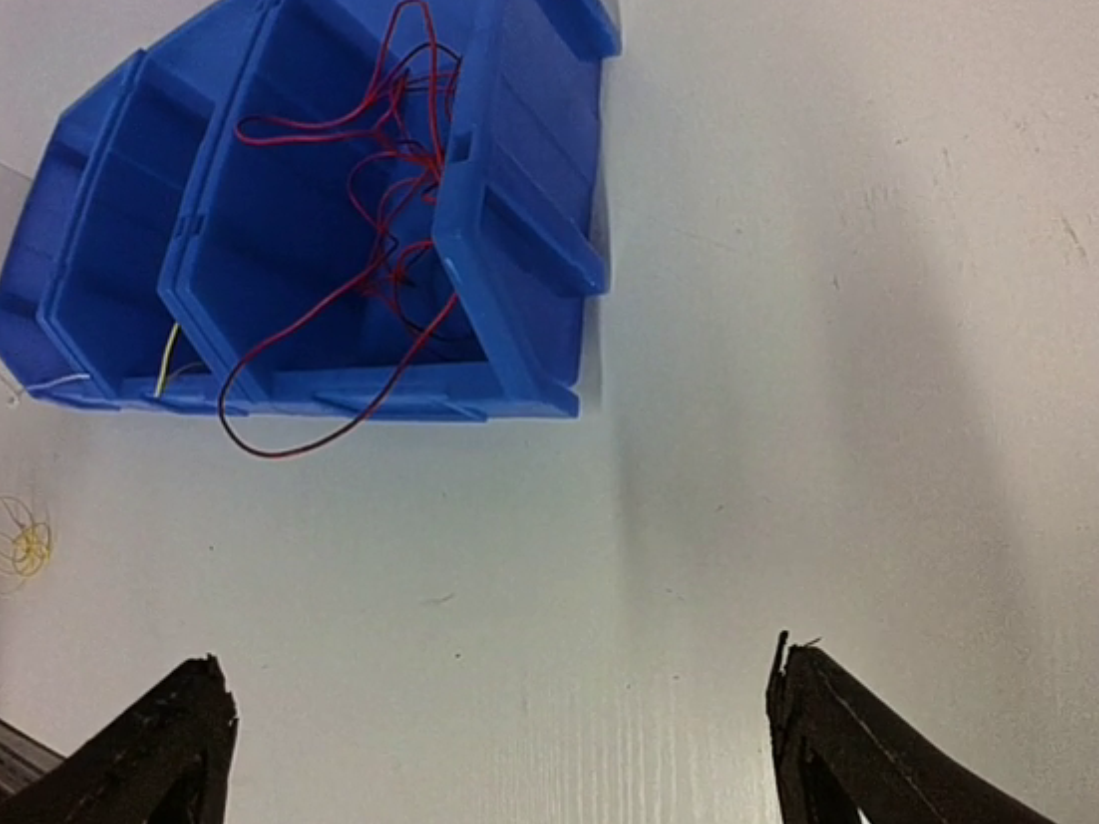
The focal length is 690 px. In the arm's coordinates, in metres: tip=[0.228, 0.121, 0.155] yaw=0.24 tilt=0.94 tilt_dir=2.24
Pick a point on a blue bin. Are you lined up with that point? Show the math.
Blue bin: pixel (521, 244)
Going straight down, the gripper lands at: (725, 631)
Error right in the image: about -0.043 m
Error up in the image: about 0.136 m
Image right, in the arm's axes = (cos(yaw), sin(yaw)) = (cos(0.24), sin(0.24)) = (0.971, 0.238)
Image up, in the arm's axes = (-sin(yaw), cos(yaw)) = (-0.238, 0.971)
Move = error right * image right + error up * image up = -0.043 * (0.971, 0.238) + 0.136 * (-0.238, 0.971) = (-0.074, 0.122) m
Target = tip + move = (0.228, 0.121) + (-0.074, 0.122) = (0.154, 0.243) m
Length of the move = sqrt((-0.074)^2 + 0.122^2) = 0.143 m
Lined up (within 0.02 m)? 0.143 >= 0.02, so no
